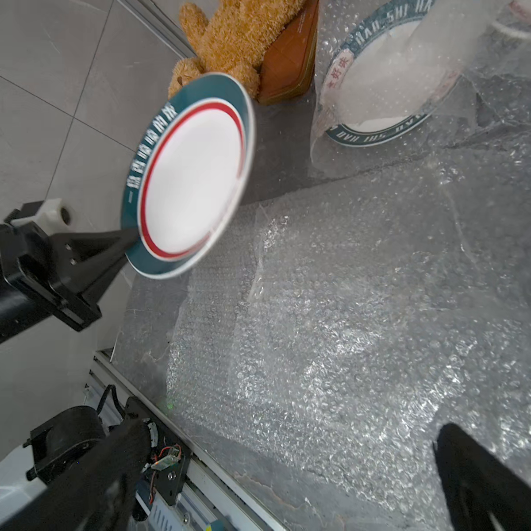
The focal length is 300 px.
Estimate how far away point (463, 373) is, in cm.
24.2
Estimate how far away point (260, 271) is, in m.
0.412
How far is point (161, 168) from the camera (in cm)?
33.5
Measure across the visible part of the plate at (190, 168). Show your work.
True size ≈ 19.3 cm
Opposite edges: (151, 277), (224, 74)
Apparent size = sqrt((224 - 151)^2 + (277 - 74)^2) = 216 px
